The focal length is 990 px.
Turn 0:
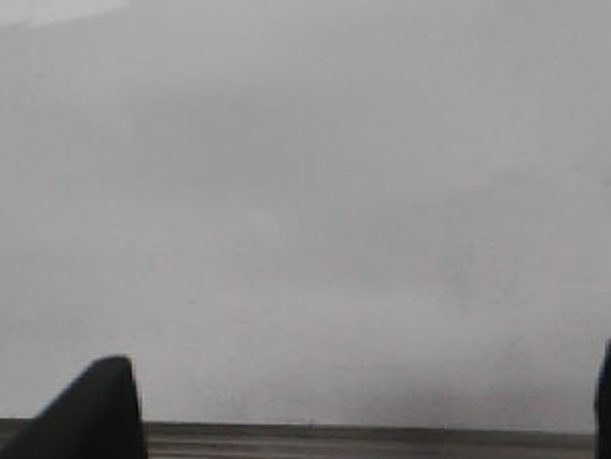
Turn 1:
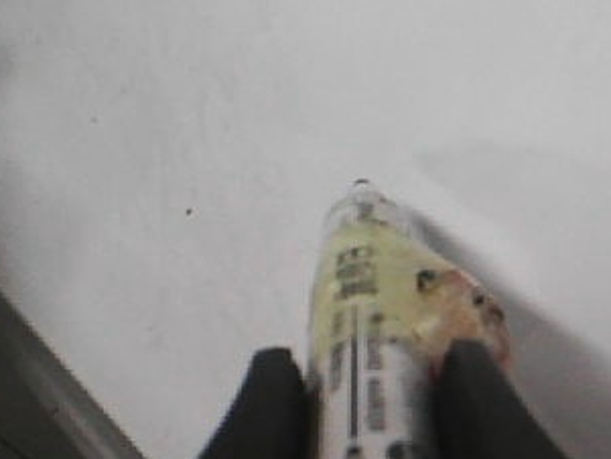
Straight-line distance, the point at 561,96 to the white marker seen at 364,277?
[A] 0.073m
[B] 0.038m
[A] 0.073m

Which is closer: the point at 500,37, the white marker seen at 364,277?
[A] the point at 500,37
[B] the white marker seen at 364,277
[B] the white marker seen at 364,277

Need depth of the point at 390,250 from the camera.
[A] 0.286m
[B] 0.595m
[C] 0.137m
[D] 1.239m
[C] 0.137m

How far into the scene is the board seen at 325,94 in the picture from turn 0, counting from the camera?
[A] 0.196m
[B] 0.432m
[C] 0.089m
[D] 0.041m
[A] 0.196m

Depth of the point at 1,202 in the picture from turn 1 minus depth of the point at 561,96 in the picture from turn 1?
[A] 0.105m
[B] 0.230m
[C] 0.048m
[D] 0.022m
[B] 0.230m

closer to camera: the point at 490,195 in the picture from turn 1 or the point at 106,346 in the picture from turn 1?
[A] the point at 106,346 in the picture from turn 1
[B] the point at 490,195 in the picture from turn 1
[B] the point at 490,195 in the picture from turn 1

